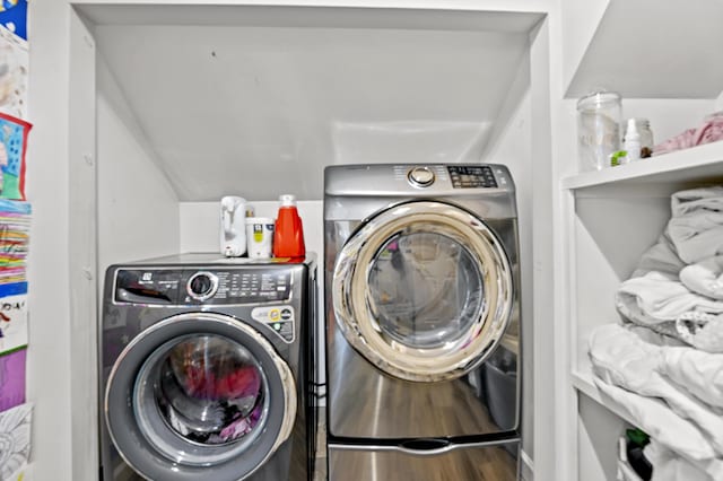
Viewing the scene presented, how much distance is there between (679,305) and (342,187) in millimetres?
926

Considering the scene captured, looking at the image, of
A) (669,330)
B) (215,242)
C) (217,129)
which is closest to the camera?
(669,330)

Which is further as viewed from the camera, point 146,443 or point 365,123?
point 365,123

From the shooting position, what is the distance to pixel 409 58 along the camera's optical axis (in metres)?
1.32

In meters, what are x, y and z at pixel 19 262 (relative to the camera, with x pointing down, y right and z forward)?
(0.06, -0.99, 1.03)

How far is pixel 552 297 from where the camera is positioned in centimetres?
107

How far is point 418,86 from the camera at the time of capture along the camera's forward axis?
55.4 inches

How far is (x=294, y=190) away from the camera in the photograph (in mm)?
1844

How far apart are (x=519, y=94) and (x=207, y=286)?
53.1 inches

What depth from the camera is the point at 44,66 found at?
107 cm

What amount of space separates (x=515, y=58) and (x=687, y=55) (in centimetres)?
50

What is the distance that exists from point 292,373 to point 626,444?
0.96 m

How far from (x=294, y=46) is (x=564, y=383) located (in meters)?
1.42

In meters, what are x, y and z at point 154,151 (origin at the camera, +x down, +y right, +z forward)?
(-0.40, -0.94, 1.61)

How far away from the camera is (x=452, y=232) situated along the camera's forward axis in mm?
1229

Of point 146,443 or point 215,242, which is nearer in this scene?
point 146,443

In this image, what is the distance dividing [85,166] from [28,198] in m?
0.17

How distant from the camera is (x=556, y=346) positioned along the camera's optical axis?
3.49ft

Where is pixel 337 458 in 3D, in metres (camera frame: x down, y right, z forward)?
(0.73, -0.08, 1.18)

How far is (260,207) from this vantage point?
1.90 meters

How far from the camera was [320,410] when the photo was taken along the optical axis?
191cm

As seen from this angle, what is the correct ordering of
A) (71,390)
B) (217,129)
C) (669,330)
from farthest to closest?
(217,129) → (71,390) → (669,330)

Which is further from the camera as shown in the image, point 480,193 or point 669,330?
point 480,193
